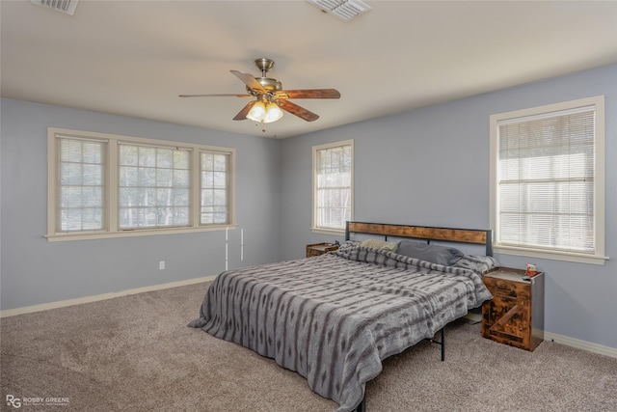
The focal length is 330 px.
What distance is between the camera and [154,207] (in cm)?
504

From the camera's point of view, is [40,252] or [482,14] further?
[40,252]

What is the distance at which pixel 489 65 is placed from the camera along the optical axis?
2.91 m

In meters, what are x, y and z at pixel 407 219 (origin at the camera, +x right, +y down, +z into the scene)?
(1.32, 0.18, 4.42)

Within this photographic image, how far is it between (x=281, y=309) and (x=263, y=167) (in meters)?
4.03

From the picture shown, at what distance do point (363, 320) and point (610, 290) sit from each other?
2.41 meters

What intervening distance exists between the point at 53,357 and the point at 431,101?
4.59 m

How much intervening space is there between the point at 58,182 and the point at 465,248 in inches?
201

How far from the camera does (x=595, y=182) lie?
2.96 m

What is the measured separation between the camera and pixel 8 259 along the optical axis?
388 cm

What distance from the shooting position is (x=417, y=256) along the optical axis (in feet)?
12.3

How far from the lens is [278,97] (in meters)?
2.71

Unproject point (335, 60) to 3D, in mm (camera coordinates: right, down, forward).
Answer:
(232, -1231, 2801)

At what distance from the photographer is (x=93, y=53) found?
268 cm

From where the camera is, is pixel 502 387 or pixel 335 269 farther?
pixel 335 269

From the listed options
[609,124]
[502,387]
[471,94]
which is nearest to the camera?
[502,387]

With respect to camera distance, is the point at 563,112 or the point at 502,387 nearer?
the point at 502,387

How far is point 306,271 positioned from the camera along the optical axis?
11.5ft

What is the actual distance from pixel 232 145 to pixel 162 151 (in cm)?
120

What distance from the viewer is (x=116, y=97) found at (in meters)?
3.84

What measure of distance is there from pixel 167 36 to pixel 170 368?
255cm

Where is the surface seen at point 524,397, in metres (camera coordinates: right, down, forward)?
(1.50, 1.32, 2.30)

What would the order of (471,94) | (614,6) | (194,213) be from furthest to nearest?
(194,213)
(471,94)
(614,6)
